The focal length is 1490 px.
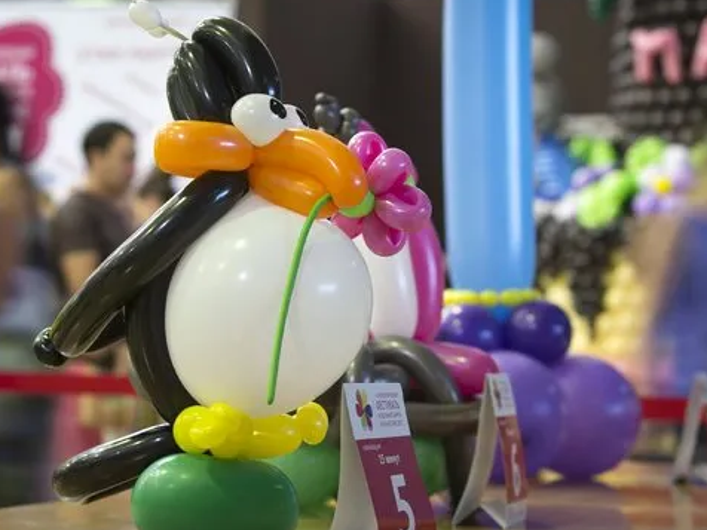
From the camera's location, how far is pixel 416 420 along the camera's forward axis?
2013 mm

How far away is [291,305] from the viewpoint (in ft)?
5.00

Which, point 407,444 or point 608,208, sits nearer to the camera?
point 407,444

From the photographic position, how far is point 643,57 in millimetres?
5771

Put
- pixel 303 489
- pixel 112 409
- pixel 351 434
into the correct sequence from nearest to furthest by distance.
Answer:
pixel 351 434
pixel 303 489
pixel 112 409

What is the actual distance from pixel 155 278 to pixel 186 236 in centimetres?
6

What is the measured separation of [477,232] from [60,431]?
3.17 metres

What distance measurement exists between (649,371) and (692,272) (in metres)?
0.45

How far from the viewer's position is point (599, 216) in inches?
222

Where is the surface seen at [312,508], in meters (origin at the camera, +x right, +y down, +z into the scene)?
(-0.06, 0.33, 2.03)

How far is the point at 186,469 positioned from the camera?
1.52 m

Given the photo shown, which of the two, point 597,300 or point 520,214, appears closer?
point 520,214

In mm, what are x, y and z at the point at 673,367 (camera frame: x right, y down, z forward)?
(1121, 359, 5214)

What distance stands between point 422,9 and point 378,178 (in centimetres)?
580

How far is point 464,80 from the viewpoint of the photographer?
9.51ft

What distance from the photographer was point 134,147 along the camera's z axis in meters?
5.90

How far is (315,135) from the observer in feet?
5.22

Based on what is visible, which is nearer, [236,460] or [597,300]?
[236,460]

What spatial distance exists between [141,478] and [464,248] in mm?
1386

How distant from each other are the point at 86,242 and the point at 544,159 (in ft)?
6.23

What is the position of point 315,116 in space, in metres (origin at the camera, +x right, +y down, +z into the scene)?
(-0.06, -0.22, 2.16)

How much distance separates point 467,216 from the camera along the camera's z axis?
9.43ft

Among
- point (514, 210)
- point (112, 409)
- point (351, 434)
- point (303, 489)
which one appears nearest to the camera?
point (351, 434)
